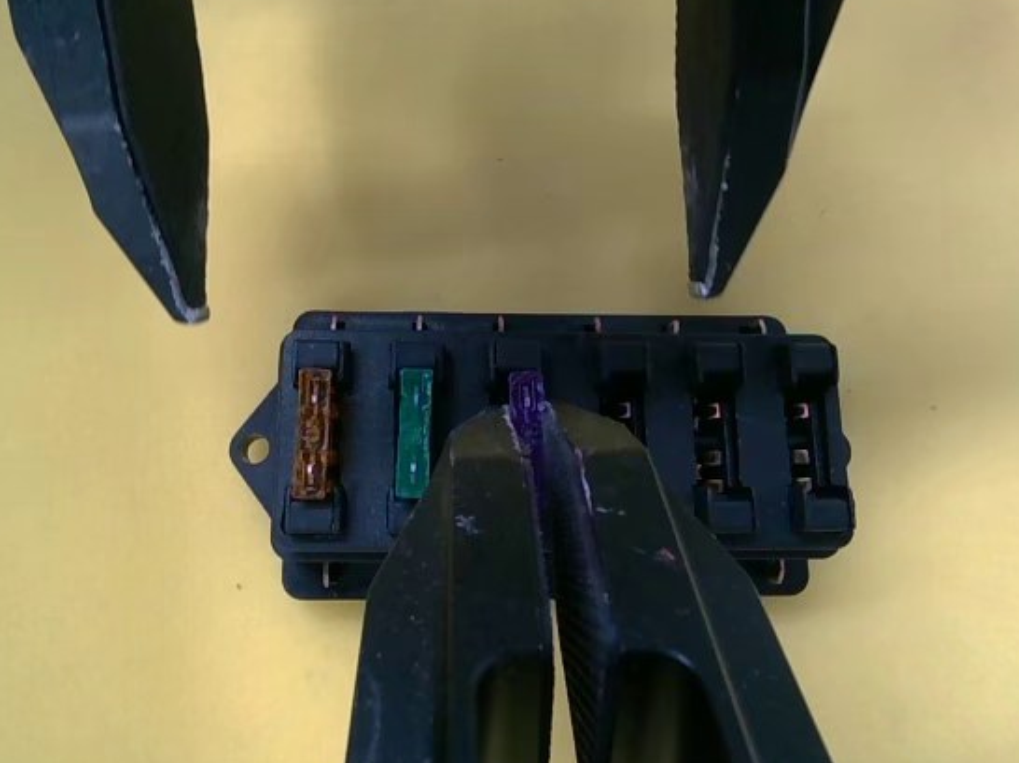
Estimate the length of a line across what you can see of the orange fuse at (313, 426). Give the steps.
Physical span ~ 2.0 cm
Edge pixels: (312, 501), (315, 368)
Span in the image = sqrt((315 - 312)**2 + (501 - 368)**2) = 133 px
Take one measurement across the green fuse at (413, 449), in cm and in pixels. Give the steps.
Physical span ~ 2.0 cm
Edge pixels: (411, 499), (417, 369)
Span in the image = sqrt((417 - 411)**2 + (499 - 369)**2) = 130 px
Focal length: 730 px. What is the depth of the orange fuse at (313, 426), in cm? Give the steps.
Distance from the camera = focal length * physical span / span in the image = 730 * 2.0 / 133 = 11.0 cm
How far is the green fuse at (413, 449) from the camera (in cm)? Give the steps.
Distance from the camera = focal length * physical span / span in the image = 730 * 2.0 / 130 = 11.2 cm
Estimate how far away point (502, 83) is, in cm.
14.6
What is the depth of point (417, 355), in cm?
11.7
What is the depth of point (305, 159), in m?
0.14
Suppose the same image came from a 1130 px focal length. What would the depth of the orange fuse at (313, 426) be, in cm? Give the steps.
Distance from the camera = focal length * physical span / span in the image = 1130 * 2.0 / 133 = 17.0 cm
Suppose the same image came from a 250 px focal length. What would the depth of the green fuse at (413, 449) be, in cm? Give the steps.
Distance from the camera = focal length * physical span / span in the image = 250 * 2.0 / 130 = 3.8 cm
